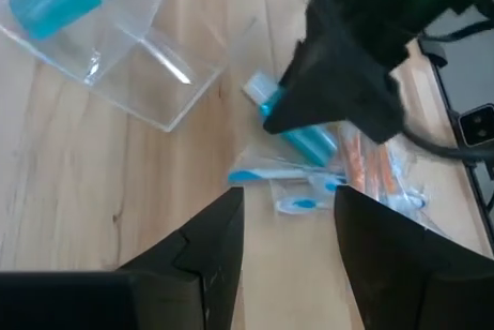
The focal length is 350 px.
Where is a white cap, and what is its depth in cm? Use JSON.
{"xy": [261, 87], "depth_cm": 28.9}
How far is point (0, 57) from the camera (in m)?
0.197
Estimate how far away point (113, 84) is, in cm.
22.7
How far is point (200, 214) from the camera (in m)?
0.082
